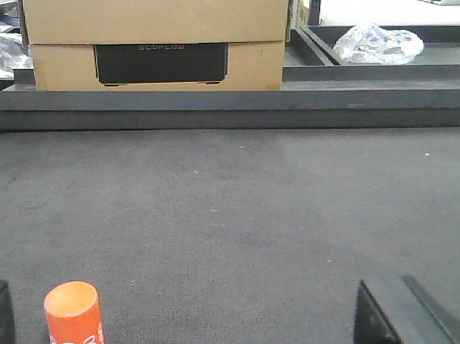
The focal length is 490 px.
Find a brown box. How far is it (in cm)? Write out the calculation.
Location: (118, 20)
Endpoints: (25, 20), (286, 20)
Span in pixels = 286 - 25 = 261 px
Physical span ≈ 45.7 cm
Depth = focal length × physical span / span in pixels = 490 × 45.7 / 261 = 85.8 cm
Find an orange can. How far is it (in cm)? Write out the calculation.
Location: (72, 304)
Endpoints: (50, 336), (101, 327)
Span in pixels = √((101 - 50)² + (336 - 327)²) = 52 px
Physical span ≈ 4.3 cm
Depth = focal length × physical span / span in pixels = 490 × 4.3 / 52 = 40.5 cm
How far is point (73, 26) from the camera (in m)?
0.863
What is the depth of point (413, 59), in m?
1.645
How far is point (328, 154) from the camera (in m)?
0.854
